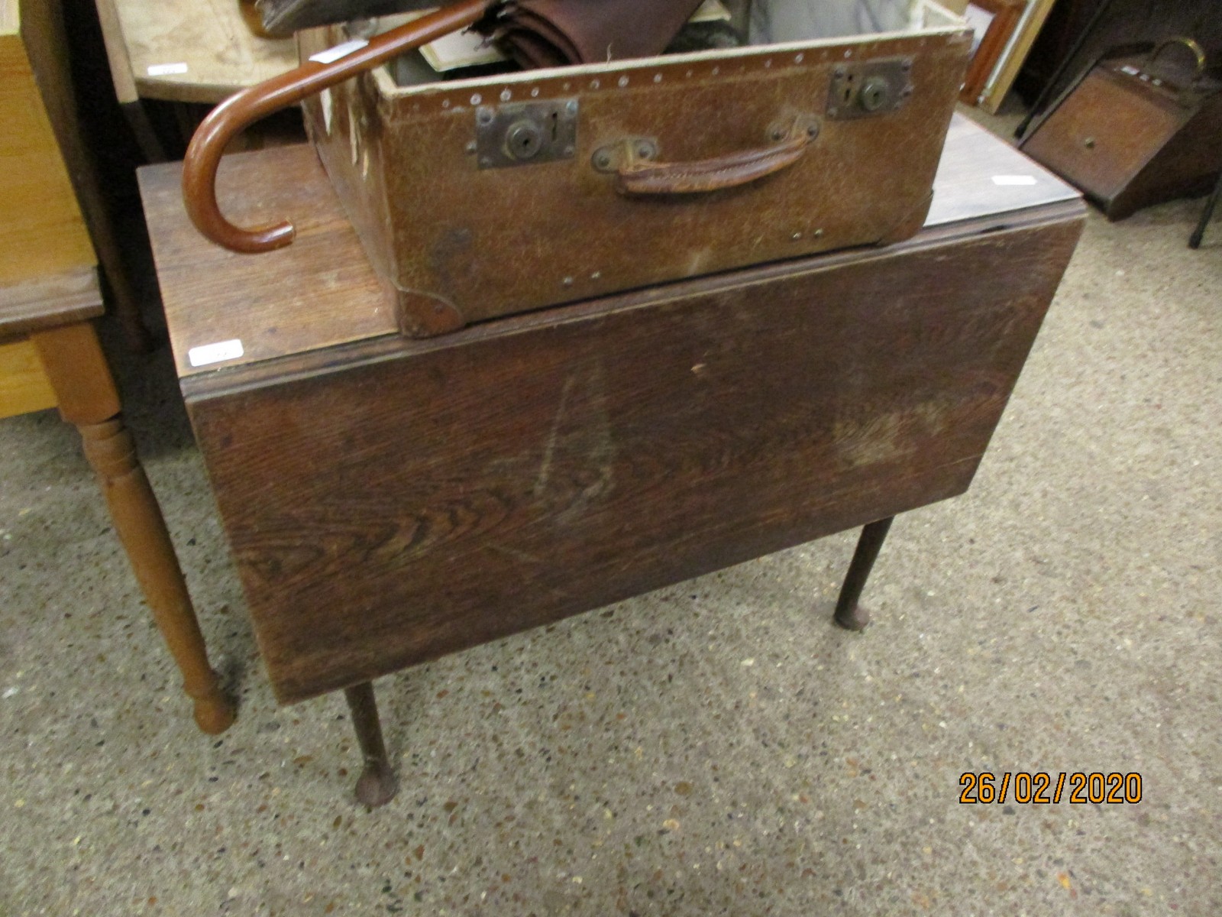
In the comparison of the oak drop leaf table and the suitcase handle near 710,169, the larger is the oak drop leaf table.
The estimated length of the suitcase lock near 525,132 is 0.09 m.
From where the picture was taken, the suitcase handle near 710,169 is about 1.25 m away.
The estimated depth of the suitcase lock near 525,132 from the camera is 1.18 m.
